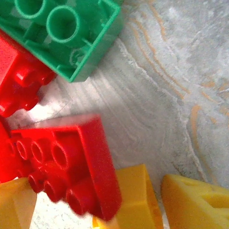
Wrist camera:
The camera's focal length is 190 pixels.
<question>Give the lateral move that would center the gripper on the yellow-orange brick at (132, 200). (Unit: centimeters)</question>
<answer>1.2 cm right</answer>
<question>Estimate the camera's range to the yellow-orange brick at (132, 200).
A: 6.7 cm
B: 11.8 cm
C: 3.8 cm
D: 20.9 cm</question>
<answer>A: 6.7 cm</answer>
